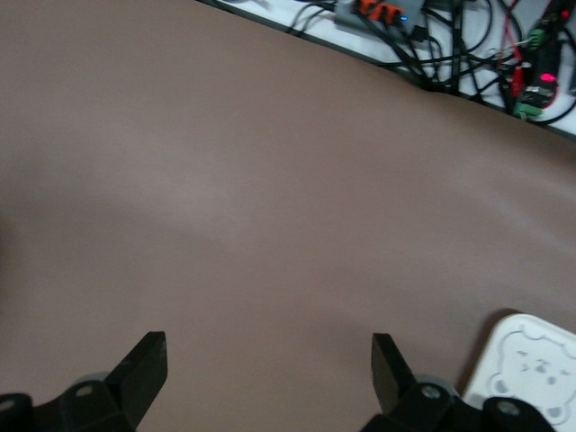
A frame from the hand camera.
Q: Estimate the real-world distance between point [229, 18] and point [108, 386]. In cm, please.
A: Around 44.2 centimetres.
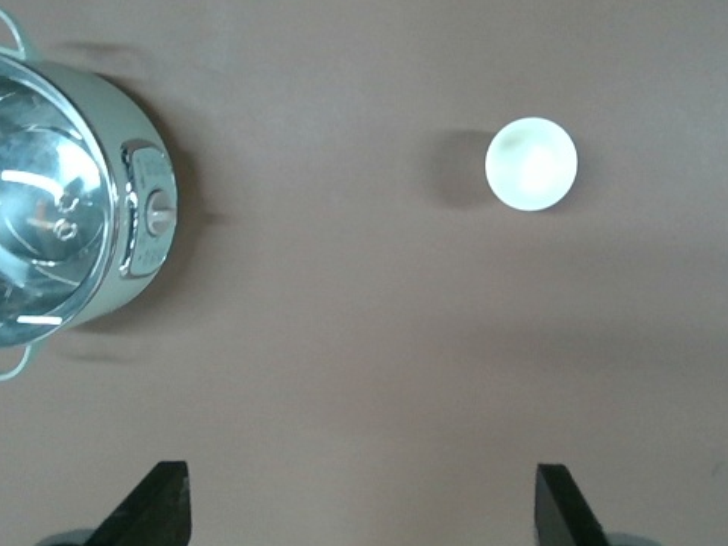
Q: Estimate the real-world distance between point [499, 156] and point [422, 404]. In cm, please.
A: Around 27.3 centimetres.
